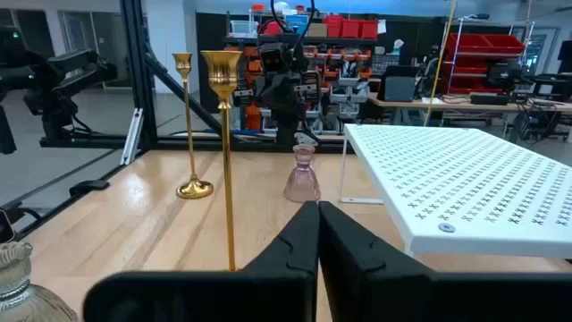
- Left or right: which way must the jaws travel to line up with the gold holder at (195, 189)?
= left
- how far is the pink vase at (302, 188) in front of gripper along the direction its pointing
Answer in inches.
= 14.2
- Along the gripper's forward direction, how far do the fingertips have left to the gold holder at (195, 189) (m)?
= 0.372
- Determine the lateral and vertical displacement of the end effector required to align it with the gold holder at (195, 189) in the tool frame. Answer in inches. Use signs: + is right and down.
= [-7.0, 6.8]
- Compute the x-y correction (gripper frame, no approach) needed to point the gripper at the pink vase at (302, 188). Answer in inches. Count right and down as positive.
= [0.6, 6.5]
